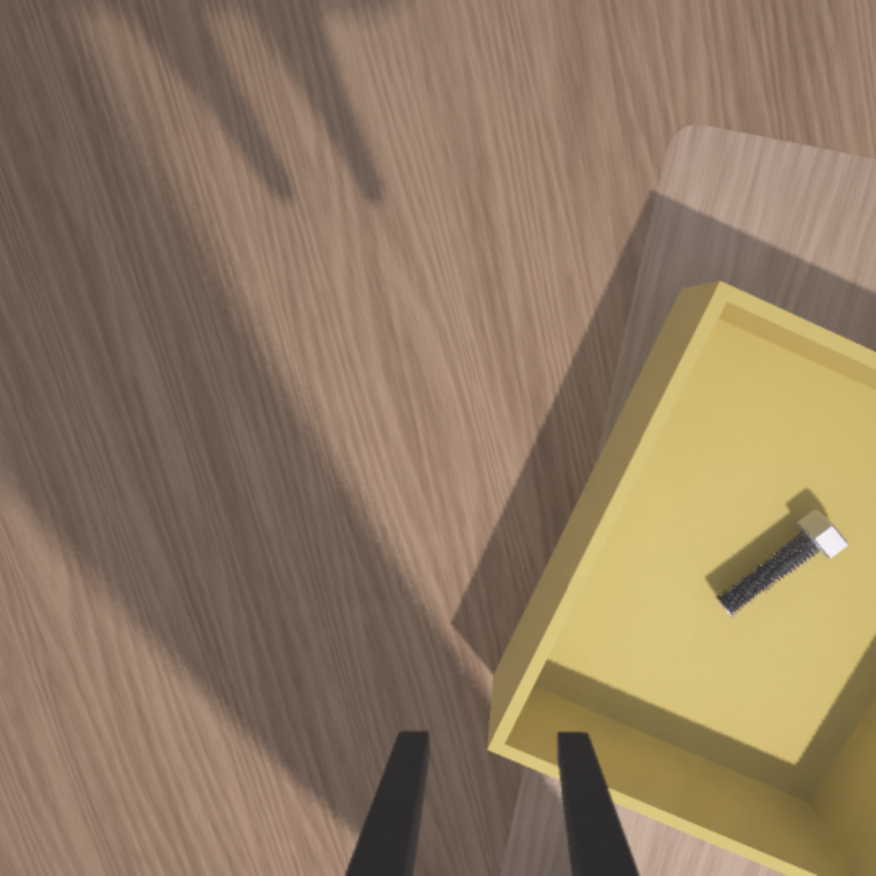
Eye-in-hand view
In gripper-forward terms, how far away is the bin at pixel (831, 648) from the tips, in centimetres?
15.9

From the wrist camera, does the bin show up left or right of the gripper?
right

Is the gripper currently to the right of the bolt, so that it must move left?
No

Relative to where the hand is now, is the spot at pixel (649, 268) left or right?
right

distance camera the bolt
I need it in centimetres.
26.5

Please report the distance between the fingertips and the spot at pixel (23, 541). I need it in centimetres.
28.6

